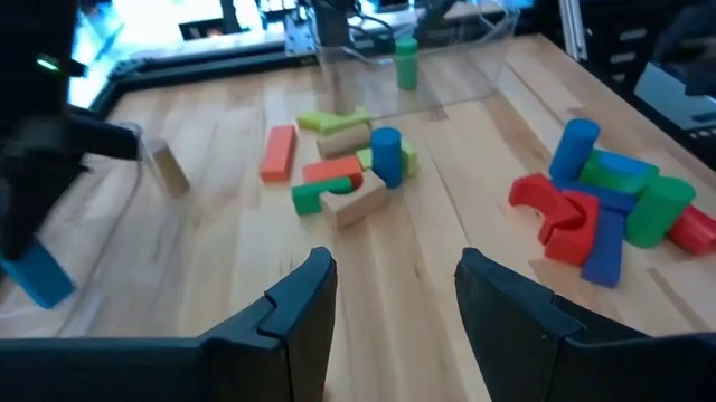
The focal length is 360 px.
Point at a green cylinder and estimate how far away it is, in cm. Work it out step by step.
Pixel: (667, 197)
Edge pixels: (631, 242), (680, 180)
Size in pixels = sqrt((680 - 631)**2 + (242 - 180)**2) = 79 px
Actual size ~ 6.3 cm
Depth = focal length * actual size / size in pixels = 360 * 6.3 / 79 = 28.7 cm
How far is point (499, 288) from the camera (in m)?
0.08
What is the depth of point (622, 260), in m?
0.31
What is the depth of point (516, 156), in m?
0.41
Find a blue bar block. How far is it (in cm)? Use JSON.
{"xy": [600, 269], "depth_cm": 28.8}
